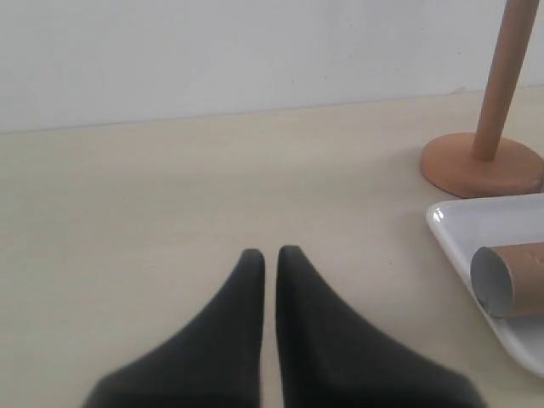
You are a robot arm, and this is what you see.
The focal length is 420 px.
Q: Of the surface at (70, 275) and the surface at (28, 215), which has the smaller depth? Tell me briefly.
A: The surface at (70, 275) is nearer.
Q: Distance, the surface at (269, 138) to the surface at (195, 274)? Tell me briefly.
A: roughly 27.7 centimeters
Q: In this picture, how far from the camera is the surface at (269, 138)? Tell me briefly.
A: 60.1 centimeters or so.
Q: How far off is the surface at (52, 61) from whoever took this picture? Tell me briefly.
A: Roughly 61.1 centimeters from the viewpoint.
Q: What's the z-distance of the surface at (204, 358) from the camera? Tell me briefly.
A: Approximately 6.2 centimeters.
